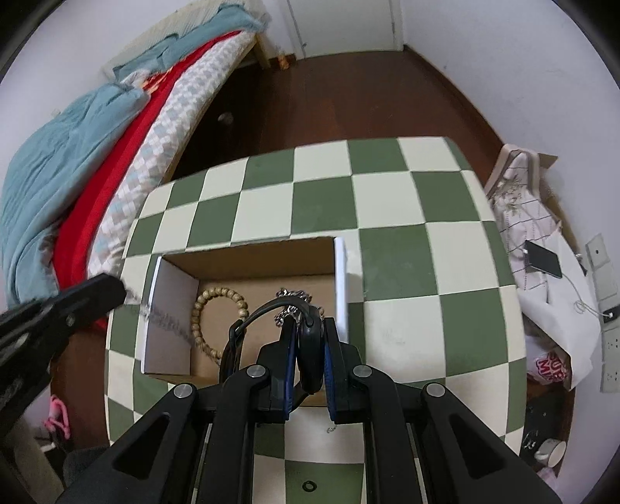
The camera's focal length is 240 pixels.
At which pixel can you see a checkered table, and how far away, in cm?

(403, 256), 23.2 cm

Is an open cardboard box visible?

Yep

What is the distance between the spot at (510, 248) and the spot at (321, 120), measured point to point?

The straight-line distance between the spot at (510, 248) and the spot at (321, 120) is 100.5 cm.

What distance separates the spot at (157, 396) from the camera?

The spot at (157, 396) appears at a camera distance of 22.4 cm.

